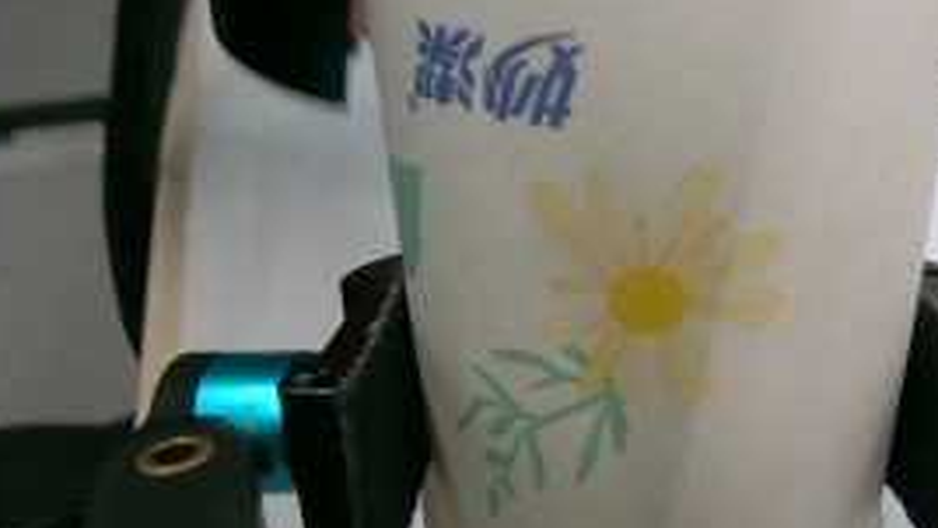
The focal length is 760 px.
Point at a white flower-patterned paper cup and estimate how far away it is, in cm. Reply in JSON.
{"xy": [663, 92], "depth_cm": 6.3}
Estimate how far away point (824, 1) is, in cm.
6.1
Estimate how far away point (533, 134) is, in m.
0.07
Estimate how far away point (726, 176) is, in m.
0.07
